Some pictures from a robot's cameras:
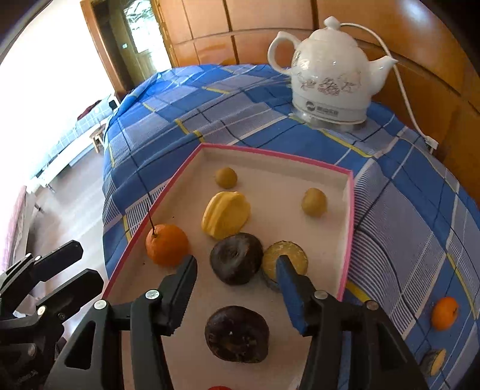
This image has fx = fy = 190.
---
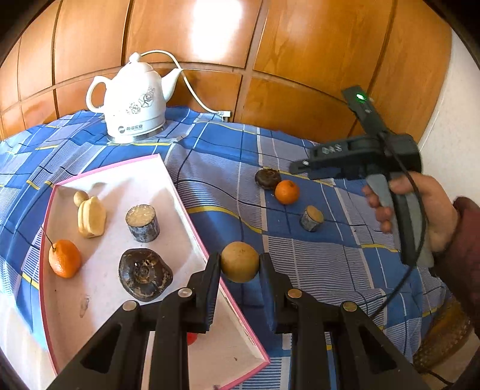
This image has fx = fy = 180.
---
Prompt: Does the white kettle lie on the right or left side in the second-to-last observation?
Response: right

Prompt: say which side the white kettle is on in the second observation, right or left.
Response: left

